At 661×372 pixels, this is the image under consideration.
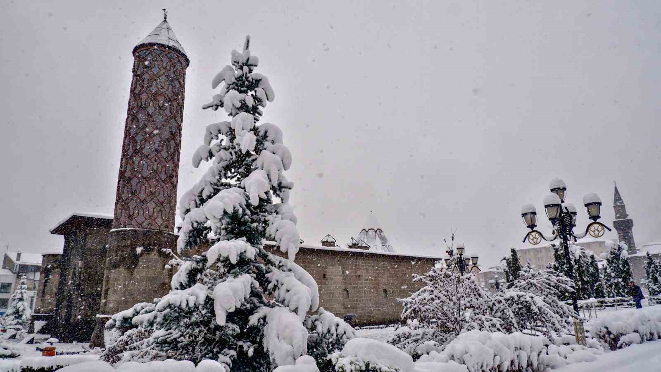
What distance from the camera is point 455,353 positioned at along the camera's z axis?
541cm

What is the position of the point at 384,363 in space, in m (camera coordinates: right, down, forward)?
(0.60, 1.97, 4.00)

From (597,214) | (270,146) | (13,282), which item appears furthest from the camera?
(13,282)

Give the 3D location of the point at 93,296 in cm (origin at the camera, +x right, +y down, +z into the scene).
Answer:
(-992, 463, 1507)

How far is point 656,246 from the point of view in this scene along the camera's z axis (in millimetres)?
77688

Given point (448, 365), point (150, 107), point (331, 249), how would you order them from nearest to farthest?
point (448, 365) → point (150, 107) → point (331, 249)

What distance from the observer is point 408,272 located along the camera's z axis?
2209 cm

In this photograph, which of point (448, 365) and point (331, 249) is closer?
point (448, 365)

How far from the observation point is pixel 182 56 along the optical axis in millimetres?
14656

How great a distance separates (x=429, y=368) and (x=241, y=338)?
276 cm

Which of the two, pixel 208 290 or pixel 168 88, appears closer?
pixel 208 290

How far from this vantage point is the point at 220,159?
6215mm

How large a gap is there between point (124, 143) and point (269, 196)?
9871mm

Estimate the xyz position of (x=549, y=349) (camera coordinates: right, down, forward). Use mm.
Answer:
(4470, 3347, 7352)

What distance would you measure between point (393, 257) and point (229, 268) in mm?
16907

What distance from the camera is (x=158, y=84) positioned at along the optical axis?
1389 centimetres

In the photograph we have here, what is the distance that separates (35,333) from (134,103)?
1225cm

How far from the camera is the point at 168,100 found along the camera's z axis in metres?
14.0

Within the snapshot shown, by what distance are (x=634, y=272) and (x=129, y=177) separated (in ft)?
309

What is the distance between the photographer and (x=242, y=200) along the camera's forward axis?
18.0 feet

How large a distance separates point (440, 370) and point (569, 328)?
22.4 ft

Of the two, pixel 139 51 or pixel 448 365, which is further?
pixel 139 51

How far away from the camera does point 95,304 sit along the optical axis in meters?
15.0
